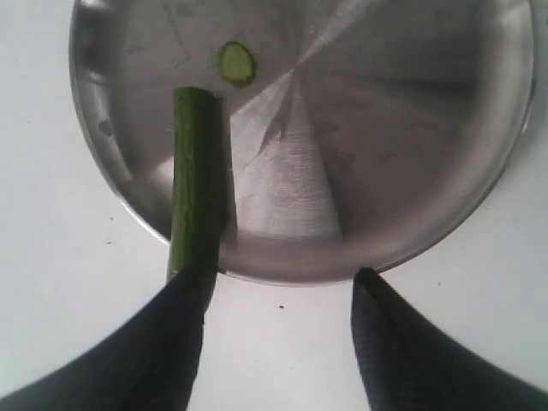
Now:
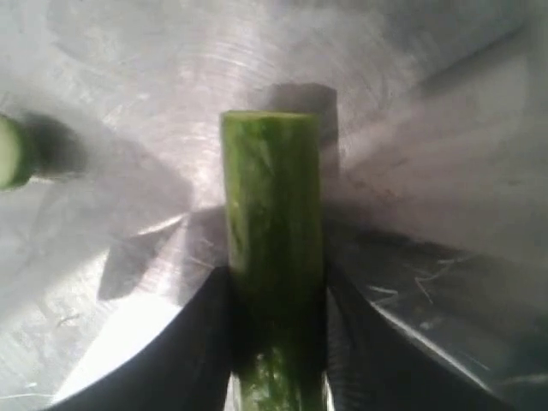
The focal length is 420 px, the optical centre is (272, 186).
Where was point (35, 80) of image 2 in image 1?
out of view
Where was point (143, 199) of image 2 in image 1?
[276, 37]
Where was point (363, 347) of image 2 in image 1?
on the gripper
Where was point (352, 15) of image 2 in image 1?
out of view
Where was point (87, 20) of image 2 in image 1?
out of view
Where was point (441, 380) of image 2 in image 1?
on the gripper
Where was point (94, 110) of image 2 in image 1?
out of view
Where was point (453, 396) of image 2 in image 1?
on the gripper
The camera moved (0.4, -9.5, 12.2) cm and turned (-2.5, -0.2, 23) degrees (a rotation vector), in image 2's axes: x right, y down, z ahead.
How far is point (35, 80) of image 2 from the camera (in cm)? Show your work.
In image 1: out of view, so can't triangulate
Estimated depth ~ 12.0 cm
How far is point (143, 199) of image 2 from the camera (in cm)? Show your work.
In image 1: (276, 37)
Lens distortion: small
Without the rotation = (276, 37) rotated by (2.5, 0.2, -23) degrees = (214, 27)
Parallax in y = 27 - 199 = -172 px
Pixels from centre = 27 - 186 = -159 px
Depth = (focal length * move down - pixels from centre * move ahead) / parallax = (420 * (-9.5) - (-159) * 12.2) / (-172) = (-3990 - (-1939.8)) / (-172) = -2050.2 / (-172) = 11.9 cm
